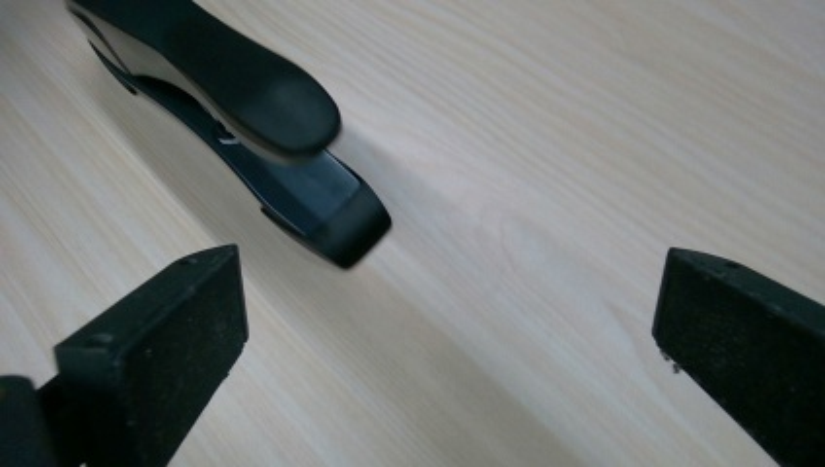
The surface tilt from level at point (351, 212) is 24°.
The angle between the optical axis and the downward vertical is 23°.
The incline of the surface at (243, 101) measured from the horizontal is 5°.
